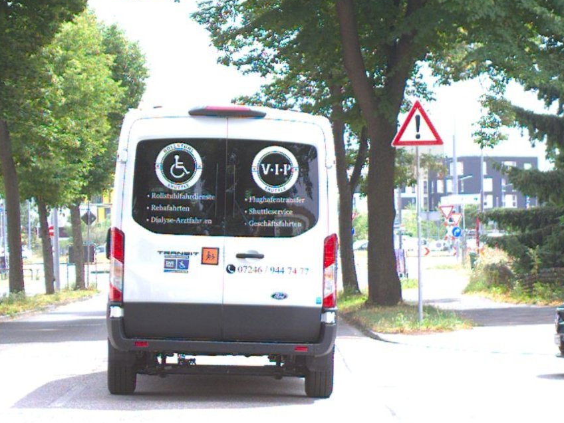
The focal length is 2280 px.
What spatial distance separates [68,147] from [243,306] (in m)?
40.0

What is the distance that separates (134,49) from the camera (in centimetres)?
7812

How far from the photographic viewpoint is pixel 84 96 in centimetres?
5928

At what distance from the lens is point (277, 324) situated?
18714 mm

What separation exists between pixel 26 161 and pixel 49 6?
10262mm

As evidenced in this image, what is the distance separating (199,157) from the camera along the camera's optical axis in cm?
1888

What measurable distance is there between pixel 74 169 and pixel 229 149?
4873cm

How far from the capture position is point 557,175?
67.0 m

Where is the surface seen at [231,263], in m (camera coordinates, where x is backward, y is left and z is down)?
(-18.79, 0.42, 0.42)

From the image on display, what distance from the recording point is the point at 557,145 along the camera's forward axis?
2767 inches

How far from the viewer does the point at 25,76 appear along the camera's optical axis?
47.9 m

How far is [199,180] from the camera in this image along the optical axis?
18.8 meters

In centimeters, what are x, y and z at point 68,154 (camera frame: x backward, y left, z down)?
(-5809, 543, -144)

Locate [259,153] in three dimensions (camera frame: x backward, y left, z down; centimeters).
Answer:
(-1887, 18, -47)

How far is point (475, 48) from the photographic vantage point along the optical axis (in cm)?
4996
